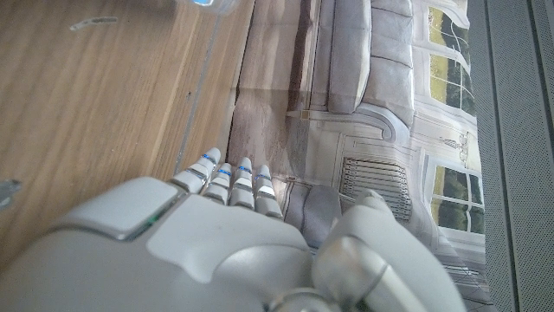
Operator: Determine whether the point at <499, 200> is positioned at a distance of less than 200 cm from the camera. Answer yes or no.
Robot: yes
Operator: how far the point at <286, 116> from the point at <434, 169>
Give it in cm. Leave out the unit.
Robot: 47.1
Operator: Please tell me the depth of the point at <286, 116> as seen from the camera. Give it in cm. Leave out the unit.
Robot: 59.2
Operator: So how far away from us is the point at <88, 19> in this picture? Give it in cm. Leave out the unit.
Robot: 11.8
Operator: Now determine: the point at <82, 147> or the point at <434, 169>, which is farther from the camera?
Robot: point at <434, 169>
